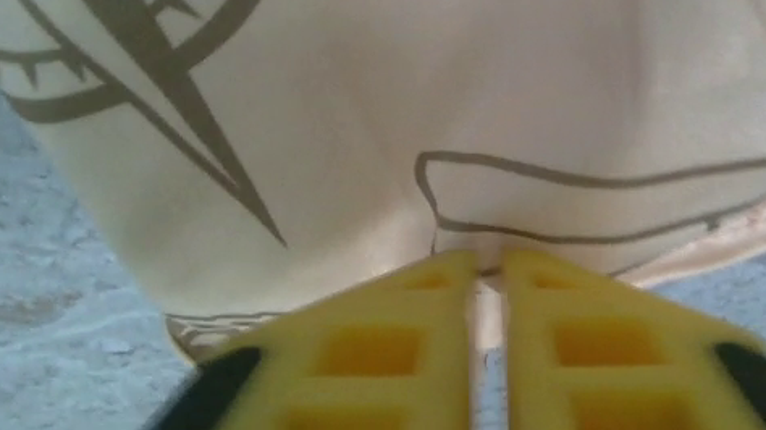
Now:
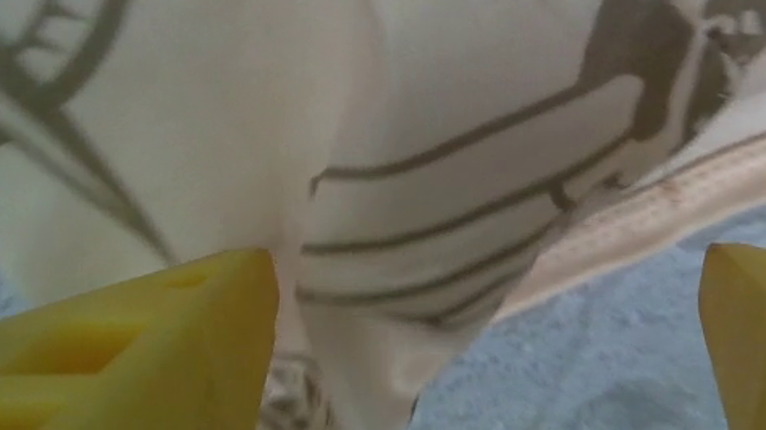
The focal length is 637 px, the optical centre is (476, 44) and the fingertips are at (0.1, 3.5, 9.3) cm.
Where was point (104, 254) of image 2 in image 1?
[211, 224]
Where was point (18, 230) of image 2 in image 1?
[123, 191]
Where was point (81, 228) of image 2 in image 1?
[187, 196]
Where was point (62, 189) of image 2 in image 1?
[176, 155]
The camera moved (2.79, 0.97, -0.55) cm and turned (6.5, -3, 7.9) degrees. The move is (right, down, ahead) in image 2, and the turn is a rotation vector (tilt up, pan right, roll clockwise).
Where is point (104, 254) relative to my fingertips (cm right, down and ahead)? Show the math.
Match in image 1: (211, 224)
Lens distortion: small
Corrected for the turn = (211, 224) rotated by (-6.5, 3, -7.9) degrees = (272, 334)
Disparity in x = 272 - 104 = 168 px
Pixels from centre = 272 - 476 = -204 px
Depth = (focal length * move right - pixels from centre * move ahead) / disparity = (637 * 2.79 - (-204) * (-0.55)) / 168 = (1777.23 - 112.2) / 168 = 1665.03 / 168 = 9.9 cm
Right of the camera = (x - centre x) * depth / focal length = (104 - 476) * 9.9 / 637 = -5.8 cm
Down from the camera = (y - centre y) * depth / focal length = (254 - 44) * 9.9 / 637 = 3.3 cm
From the fingertips = (right, down, depth) - fingertips = (-5.8, 3.3, 9.9) - (0.1, 3.5, 9.3) = (-5.9, -0.2, 0.6) cm
Between the fingers? no
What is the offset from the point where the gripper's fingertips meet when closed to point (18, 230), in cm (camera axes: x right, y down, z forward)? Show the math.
Match in image 1: (123, 191)
Lens distortion: small
Corrected for the turn = (123, 191) rotated by (-6.5, 3, -7.9) degrees = (182, 310)
Disparity in x = 182 - 18 = 164 px
Pixels from centre = 182 - 476 = -294 px
Depth = (focal length * move right - pixels from centre * move ahead) / disparity = (637 * 2.79 - (-294) * (-0.55)) / 164 = (1777.23 - 161.7) / 164 = 1615.53 / 164 = 9.9 cm
Right of the camera = (x - centre x) * depth / focal length = (18 - 476) * 9.9 / 637 = -7.1 cm
Down from the camera = (y - centre y) * depth / focal length = (230 - 44) * 9.9 / 637 = 2.9 cm
From the fingertips = (right, down, depth) - fingertips = (-7.1, 2.9, 9.9) - (0.1, 3.5, 9.3) = (-7.2, -0.6, 0.6) cm
Between the fingers? no
